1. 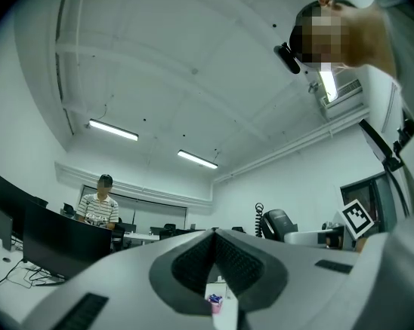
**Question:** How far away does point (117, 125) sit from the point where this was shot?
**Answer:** About 2.72 meters

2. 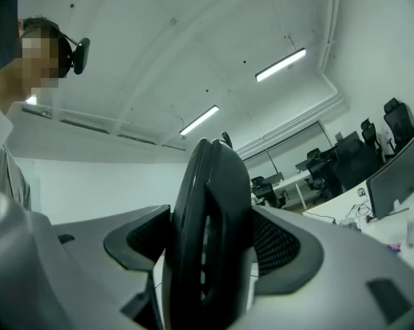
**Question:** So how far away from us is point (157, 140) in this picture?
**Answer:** About 3.96 meters

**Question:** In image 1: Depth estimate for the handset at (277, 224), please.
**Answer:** About 0.18 meters

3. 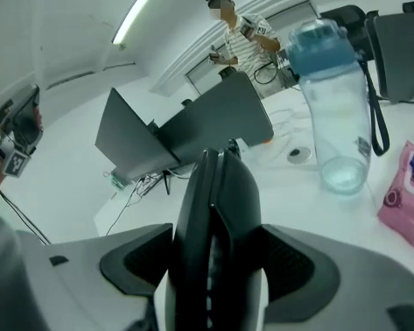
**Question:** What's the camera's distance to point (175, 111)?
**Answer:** About 3.92 meters

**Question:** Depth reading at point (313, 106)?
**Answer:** About 0.15 meters

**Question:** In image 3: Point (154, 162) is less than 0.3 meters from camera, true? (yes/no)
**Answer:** No

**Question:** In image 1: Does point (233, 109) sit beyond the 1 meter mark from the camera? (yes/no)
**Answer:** Yes

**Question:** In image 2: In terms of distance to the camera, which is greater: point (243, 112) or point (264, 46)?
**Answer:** Point (243, 112)

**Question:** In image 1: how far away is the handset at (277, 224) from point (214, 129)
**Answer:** About 2.91 meters

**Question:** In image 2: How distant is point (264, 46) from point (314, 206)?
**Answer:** About 3.72 meters

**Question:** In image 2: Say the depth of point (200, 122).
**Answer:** About 2.77 meters

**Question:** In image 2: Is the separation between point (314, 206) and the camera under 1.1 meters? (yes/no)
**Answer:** No

